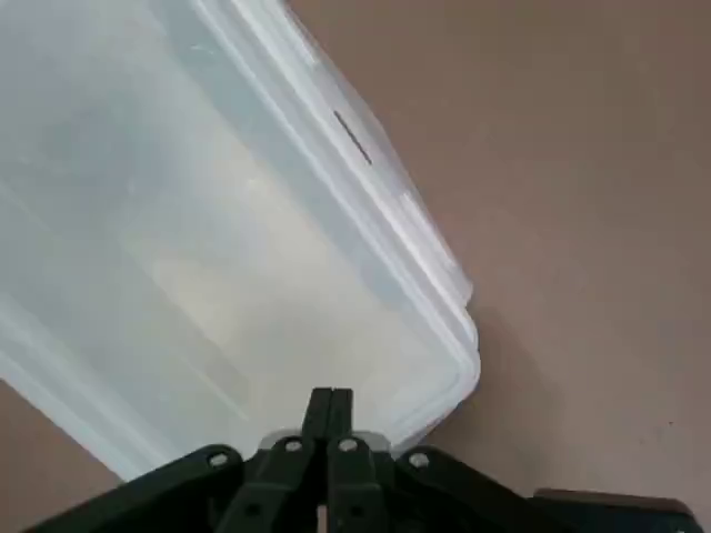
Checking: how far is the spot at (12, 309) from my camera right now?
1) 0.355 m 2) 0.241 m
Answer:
2)
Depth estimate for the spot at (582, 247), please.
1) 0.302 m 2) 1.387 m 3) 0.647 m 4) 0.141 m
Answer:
1)
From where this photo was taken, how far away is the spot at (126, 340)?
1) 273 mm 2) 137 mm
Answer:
1)
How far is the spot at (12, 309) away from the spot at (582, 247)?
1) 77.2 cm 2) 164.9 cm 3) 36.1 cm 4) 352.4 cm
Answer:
3)
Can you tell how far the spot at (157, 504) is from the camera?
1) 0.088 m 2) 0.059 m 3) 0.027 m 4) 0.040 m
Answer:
1)
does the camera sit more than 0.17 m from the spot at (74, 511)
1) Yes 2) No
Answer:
2)
